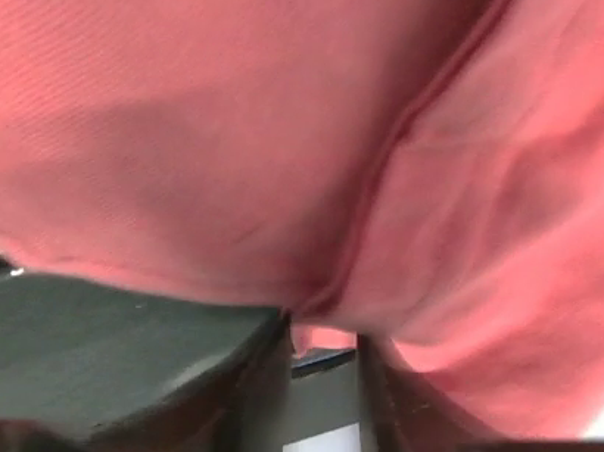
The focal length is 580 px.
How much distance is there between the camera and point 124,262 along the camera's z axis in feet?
0.359

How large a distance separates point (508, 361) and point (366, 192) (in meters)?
0.084

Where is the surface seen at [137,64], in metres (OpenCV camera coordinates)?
(-0.022, -0.022, 0.081)

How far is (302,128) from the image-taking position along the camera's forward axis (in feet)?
0.309

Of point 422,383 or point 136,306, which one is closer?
point 422,383

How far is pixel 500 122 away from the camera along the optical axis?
0.096m

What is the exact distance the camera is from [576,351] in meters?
0.158

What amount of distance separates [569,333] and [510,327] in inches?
0.82

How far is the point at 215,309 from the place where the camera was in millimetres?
143

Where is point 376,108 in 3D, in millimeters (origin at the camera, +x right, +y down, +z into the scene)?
(12, -19, 94)

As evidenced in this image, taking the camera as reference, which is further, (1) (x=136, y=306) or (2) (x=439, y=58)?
(1) (x=136, y=306)

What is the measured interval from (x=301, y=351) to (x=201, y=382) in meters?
0.056

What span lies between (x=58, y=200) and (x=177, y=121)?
2.4cm

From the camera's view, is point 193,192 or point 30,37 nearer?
point 30,37

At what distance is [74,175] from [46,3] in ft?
0.085

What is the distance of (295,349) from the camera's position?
15.0cm

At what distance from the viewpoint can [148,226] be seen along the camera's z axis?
0.101 m

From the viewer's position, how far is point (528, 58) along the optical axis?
8.7 cm

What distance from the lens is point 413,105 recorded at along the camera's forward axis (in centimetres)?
9.4

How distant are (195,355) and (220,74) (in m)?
0.091

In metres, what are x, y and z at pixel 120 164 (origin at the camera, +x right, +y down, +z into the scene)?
(-0.028, -0.009, 0.091)

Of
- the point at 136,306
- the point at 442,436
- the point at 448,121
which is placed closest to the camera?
the point at 442,436

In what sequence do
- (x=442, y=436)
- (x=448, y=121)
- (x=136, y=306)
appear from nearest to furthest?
(x=442, y=436) < (x=448, y=121) < (x=136, y=306)
